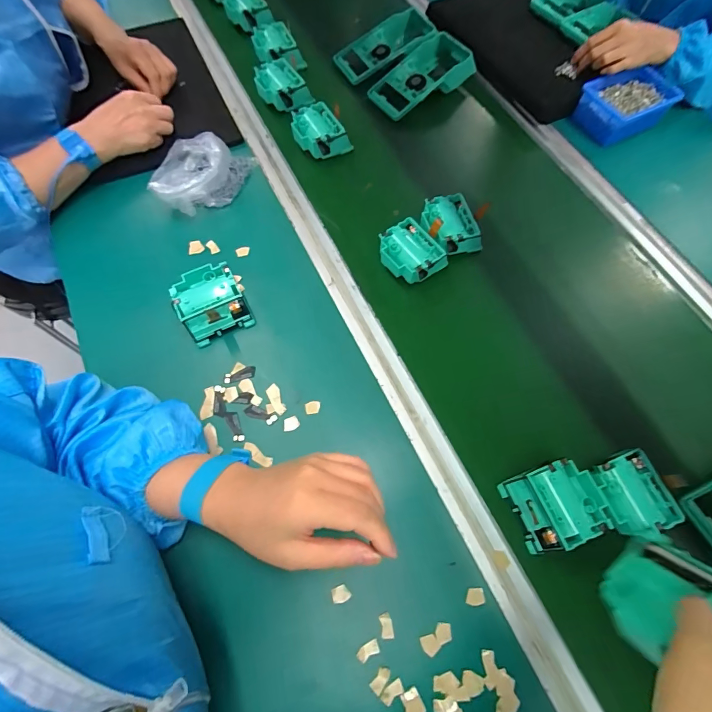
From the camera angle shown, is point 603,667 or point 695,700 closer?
point 695,700

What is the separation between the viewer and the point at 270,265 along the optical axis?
1.663 feet

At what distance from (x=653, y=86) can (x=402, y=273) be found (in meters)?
0.60

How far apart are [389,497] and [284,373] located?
0.596 ft

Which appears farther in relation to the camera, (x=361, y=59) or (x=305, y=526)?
(x=361, y=59)

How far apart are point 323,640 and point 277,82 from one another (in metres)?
0.75

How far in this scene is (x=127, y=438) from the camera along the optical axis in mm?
322

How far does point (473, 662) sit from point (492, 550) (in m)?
0.10

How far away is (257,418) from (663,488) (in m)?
0.42

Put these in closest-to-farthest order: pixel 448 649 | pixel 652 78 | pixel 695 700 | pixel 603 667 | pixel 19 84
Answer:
pixel 695 700 < pixel 448 649 < pixel 603 667 < pixel 19 84 < pixel 652 78

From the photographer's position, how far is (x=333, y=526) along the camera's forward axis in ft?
0.85

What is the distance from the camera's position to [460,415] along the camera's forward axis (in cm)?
56.9

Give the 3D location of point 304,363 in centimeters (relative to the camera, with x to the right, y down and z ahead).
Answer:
(-6.1, 0.9, 45.1)

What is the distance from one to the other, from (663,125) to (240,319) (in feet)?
2.78

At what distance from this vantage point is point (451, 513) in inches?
15.40

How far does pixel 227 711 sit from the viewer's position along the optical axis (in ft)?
1.02

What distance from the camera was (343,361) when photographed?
1.495ft

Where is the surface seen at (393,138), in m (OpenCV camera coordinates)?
(0.063, -0.362, 0.629)

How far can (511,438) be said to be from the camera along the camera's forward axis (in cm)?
53.7

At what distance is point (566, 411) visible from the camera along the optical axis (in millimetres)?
515

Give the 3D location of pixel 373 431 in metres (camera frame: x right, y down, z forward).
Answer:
(0.020, 0.085, 0.425)

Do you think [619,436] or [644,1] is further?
[644,1]

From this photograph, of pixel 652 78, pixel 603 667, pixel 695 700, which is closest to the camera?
pixel 695 700
